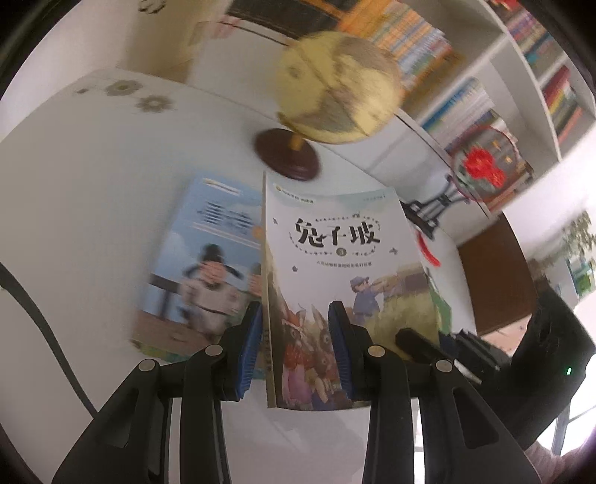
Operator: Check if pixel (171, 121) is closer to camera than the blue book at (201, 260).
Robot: no
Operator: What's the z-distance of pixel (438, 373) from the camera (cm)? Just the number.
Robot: 5.9
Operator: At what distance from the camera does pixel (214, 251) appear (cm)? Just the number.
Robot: 21.6
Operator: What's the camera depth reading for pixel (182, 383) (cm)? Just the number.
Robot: 6.3
